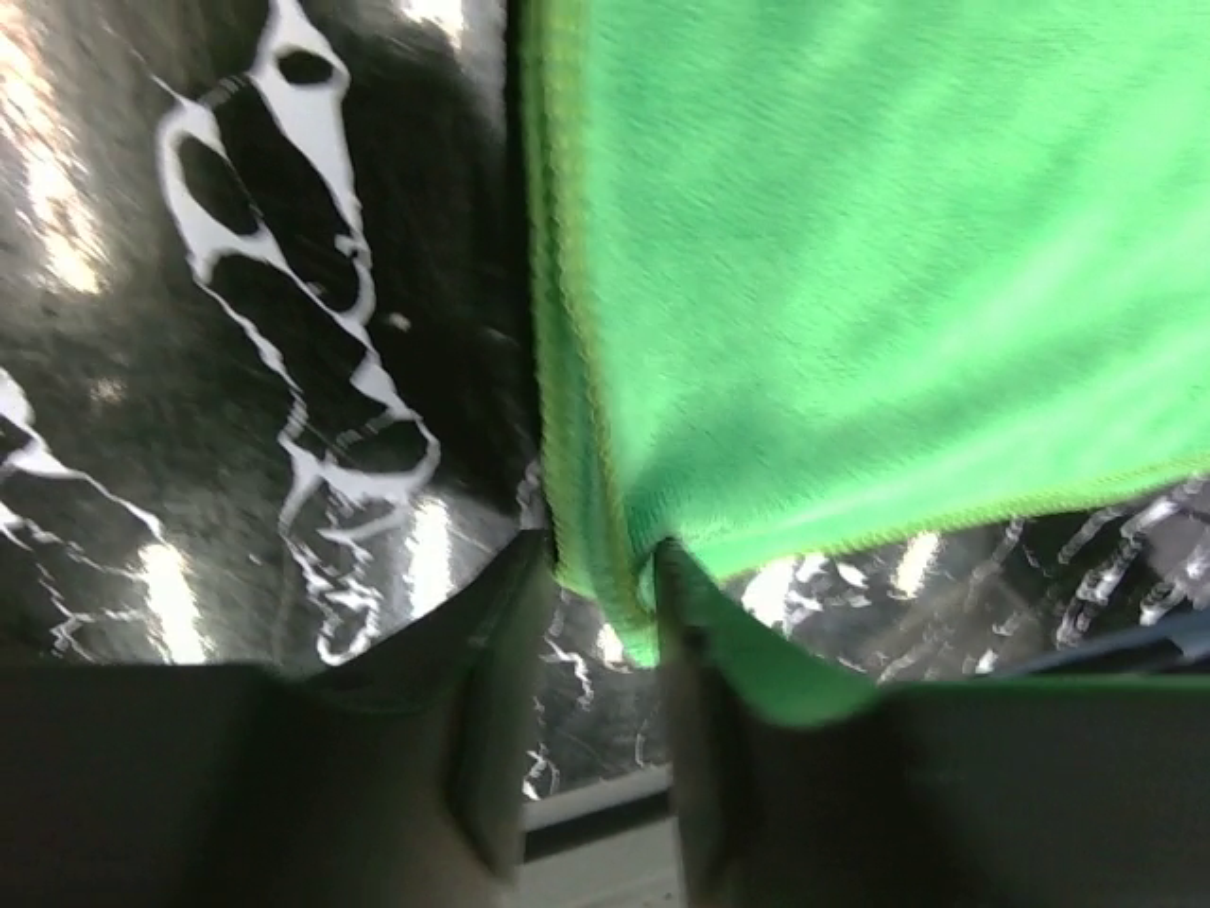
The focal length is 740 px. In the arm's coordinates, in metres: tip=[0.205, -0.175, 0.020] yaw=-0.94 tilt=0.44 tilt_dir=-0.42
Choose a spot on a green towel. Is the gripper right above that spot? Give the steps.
Green towel: pixel (872, 254)
Where the gripper would land: (592, 546)
Offset right in the image ≈ 0.058 m
Offset up in the image ≈ 0.053 m
Image right, in the arm's axes = (cos(yaw), sin(yaw)) = (cos(-0.94), sin(-0.94)) = (0.590, -0.808)
Image up, in the arm's axes = (-sin(yaw), cos(yaw)) = (0.808, 0.590)
Move = offset right · image right + offset up · image up = 0.058 · (0.590, -0.808) + 0.053 · (0.808, 0.590) = (0.077, -0.016) m
Goal = tip + move = (0.205, -0.175) + (0.077, -0.016) = (0.282, -0.191) m
Length of the move = √(0.077² + (-0.016)²) = 0.079 m
Lined up (within 0.02 m)? 0.079 ≥ 0.02, so no
